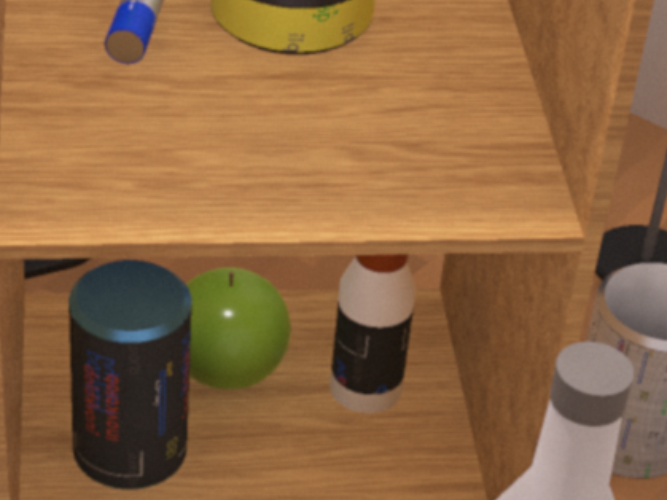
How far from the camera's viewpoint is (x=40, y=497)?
1.04 metres

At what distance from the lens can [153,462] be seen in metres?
1.04

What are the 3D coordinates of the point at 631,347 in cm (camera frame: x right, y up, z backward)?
(16.4, -5.4, -103.5)

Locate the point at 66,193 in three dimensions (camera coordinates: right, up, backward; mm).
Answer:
(-122, 26, -849)

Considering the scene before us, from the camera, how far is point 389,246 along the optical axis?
2.764 feet

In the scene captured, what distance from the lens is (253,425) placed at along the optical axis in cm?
109.7

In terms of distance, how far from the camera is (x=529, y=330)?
3.148 feet

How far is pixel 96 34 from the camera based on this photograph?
3.116 ft

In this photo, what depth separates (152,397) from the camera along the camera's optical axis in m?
1.00

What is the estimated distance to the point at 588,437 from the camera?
2.394ft

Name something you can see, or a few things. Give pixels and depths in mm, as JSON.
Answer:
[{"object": "bottle", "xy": [373, 332], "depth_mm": 1070}]
